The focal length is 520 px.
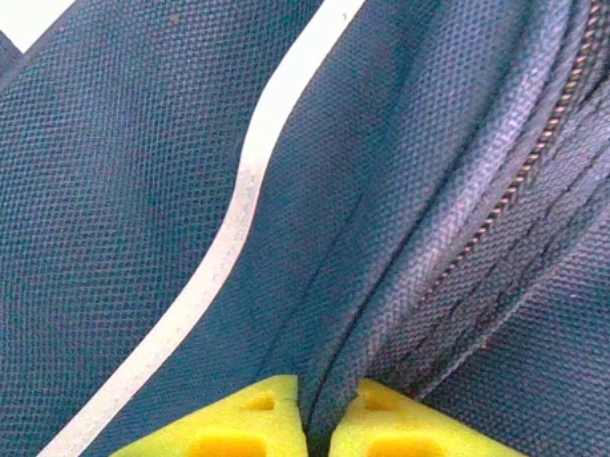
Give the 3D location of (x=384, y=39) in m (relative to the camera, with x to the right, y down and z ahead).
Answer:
(0.015, -0.036, 0.097)

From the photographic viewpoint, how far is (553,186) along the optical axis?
0.081m

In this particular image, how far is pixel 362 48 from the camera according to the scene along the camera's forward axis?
10.1 cm

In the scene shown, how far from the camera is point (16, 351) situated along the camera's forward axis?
0.130 m

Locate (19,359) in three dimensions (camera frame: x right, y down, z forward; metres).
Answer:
(-0.071, 0.033, 0.130)

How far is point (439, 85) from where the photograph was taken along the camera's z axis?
2.91 inches

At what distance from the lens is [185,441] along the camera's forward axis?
69mm

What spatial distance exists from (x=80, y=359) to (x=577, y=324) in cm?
11.0

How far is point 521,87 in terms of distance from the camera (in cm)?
7.1

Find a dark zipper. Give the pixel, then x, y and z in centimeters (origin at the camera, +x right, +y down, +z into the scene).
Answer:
(536,153), at (3.4, -1.1, 7.6)

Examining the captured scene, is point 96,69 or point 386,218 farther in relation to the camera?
point 96,69

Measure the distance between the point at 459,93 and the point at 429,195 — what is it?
0.050 feet

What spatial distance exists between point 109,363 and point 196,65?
75 mm

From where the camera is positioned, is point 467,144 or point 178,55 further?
point 178,55

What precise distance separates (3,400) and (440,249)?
117 millimetres

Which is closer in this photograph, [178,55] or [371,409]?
[371,409]

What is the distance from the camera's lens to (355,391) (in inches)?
3.00

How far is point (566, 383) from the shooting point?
0.278 feet
